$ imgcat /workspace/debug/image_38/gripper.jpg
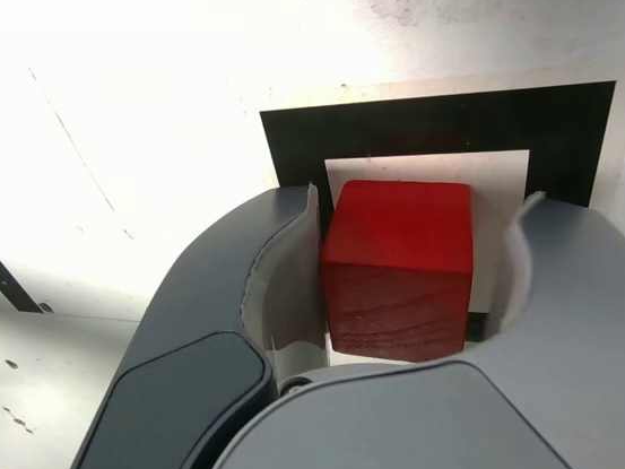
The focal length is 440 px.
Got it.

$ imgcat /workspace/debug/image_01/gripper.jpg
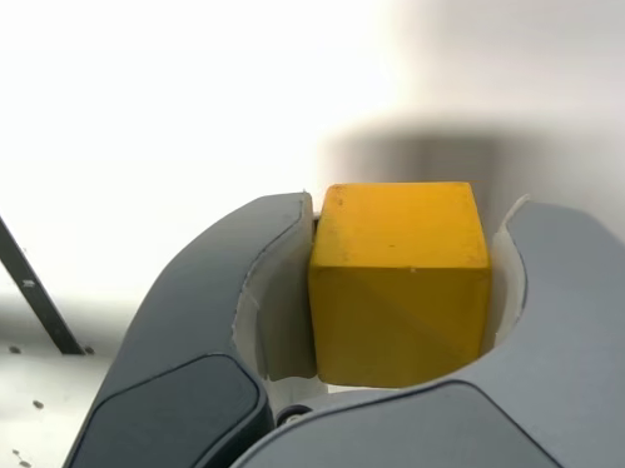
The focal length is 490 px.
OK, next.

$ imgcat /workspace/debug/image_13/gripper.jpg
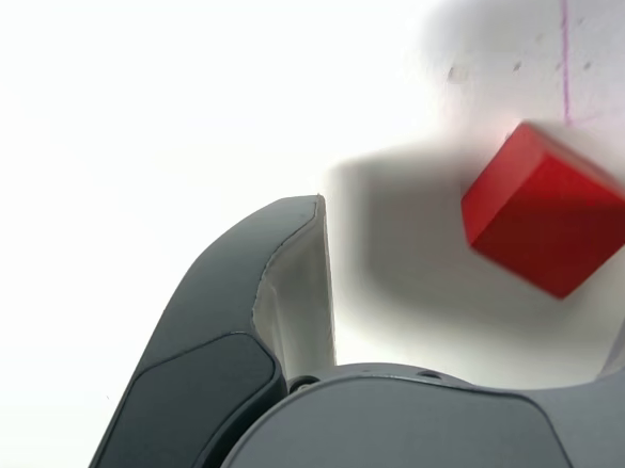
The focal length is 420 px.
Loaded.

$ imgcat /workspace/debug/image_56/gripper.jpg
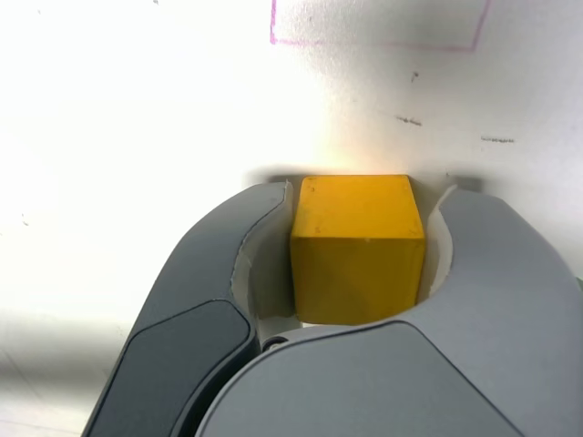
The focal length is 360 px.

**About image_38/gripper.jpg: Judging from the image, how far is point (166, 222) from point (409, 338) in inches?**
4.3

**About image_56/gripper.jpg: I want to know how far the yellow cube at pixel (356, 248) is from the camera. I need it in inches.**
4.3

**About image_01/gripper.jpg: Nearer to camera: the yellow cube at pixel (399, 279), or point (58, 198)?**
yellow cube at pixel (399, 279)

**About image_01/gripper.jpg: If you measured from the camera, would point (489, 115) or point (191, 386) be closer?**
point (191, 386)

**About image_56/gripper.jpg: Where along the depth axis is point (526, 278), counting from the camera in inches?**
2.7

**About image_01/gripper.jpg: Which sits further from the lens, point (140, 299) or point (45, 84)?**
point (140, 299)

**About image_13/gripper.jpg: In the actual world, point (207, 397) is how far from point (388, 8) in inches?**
5.7

